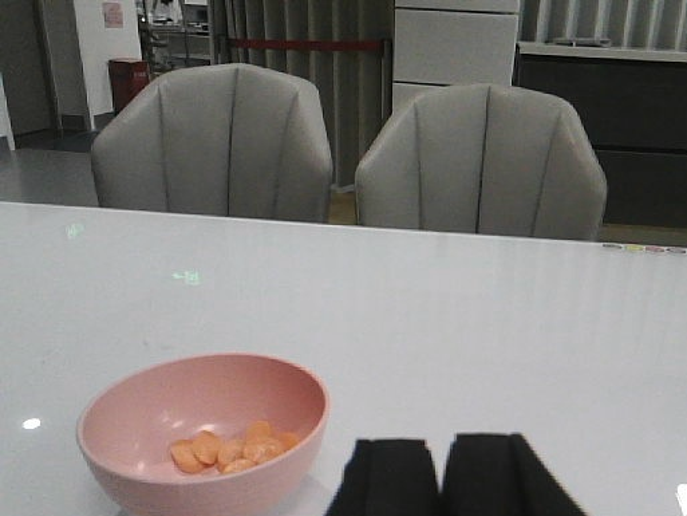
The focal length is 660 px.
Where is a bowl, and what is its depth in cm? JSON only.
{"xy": [174, 401], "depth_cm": 42.2}
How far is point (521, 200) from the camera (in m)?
1.30
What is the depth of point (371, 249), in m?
0.83
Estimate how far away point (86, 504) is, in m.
0.38
